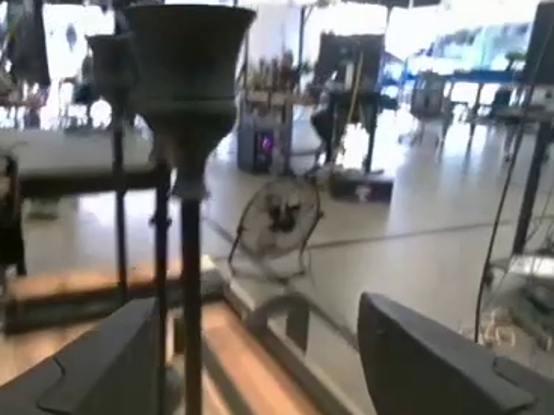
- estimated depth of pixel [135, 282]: 0.7 metres
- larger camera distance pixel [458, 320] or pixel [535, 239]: pixel [535, 239]
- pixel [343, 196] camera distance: 4.2 metres
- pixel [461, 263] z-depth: 3.2 metres
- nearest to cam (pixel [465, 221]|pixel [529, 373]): pixel [529, 373]
